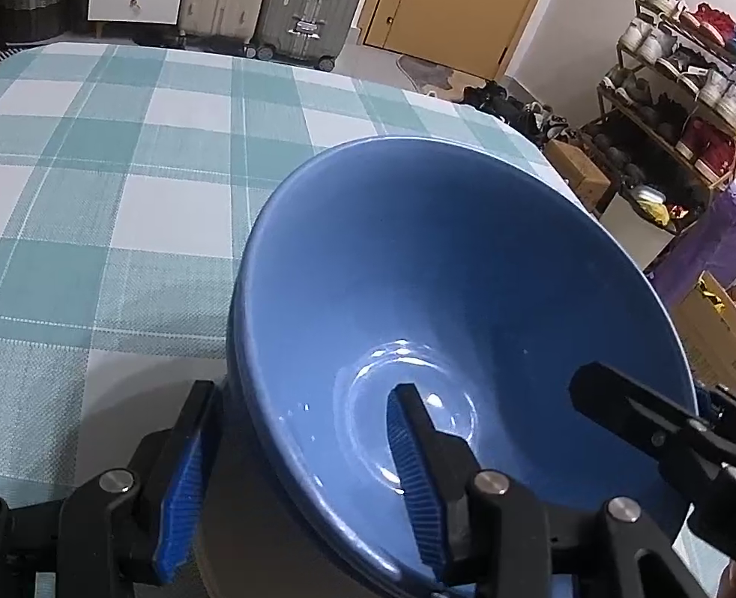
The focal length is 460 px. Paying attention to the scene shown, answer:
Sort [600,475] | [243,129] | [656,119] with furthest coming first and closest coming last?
[656,119]
[243,129]
[600,475]

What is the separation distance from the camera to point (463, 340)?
20.8 cm

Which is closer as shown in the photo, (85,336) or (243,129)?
(85,336)

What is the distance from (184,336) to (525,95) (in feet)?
10.520

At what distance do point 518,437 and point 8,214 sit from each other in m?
0.360

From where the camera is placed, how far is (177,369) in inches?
9.67

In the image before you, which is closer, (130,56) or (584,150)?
(130,56)

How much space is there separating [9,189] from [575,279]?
0.391 meters

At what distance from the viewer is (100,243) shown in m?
0.280

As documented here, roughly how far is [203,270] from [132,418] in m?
0.121

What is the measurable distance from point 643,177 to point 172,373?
222.6 centimetres

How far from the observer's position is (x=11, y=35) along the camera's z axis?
132.7 centimetres

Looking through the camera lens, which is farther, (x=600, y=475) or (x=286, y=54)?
(x=286, y=54)

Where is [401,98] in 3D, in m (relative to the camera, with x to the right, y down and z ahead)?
(0.056, -0.296, 0.642)

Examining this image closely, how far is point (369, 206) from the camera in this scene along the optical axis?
0.176 meters

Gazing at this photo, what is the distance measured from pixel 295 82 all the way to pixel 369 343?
0.485m

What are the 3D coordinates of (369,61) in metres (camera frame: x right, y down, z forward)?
(0.039, -1.365, 2.416)

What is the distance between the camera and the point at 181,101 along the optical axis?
436 millimetres

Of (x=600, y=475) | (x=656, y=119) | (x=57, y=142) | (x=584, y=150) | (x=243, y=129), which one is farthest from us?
(x=584, y=150)

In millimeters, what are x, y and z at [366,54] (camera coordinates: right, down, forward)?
(29, -1455, 2487)

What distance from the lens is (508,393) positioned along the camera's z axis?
0.667 feet

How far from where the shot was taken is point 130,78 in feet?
1.443

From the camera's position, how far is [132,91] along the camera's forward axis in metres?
0.421
